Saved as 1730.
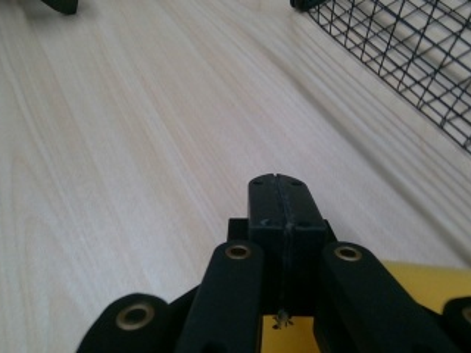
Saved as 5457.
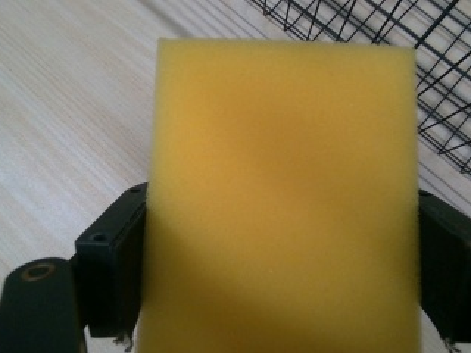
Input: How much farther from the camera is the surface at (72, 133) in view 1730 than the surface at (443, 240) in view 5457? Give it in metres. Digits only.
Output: 0.110
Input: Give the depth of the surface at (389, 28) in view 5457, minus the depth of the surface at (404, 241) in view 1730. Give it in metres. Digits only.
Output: 0.028
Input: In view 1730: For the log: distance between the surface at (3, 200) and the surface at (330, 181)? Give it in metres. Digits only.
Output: 0.163
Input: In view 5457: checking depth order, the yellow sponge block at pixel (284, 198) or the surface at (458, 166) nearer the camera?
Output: yellow sponge block at pixel (284, 198)
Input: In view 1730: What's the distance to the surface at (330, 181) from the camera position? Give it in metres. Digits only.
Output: 0.144
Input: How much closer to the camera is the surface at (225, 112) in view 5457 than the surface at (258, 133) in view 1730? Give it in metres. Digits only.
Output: 0.086
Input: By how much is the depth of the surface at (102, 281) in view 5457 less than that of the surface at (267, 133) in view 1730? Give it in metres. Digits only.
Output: 0.096
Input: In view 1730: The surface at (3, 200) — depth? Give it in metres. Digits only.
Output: 0.165
